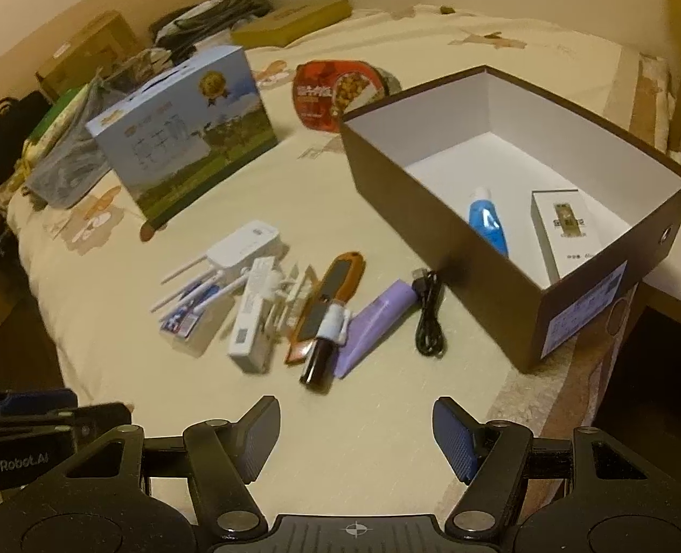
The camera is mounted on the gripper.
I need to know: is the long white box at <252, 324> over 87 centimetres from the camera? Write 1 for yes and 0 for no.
0

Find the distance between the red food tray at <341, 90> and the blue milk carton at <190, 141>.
26 centimetres.

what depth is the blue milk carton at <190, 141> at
61 centimetres.

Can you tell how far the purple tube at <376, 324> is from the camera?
39 centimetres.

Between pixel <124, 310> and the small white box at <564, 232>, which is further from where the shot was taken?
Pixel <124, 310>.

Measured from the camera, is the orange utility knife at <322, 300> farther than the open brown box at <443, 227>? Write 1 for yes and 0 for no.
1

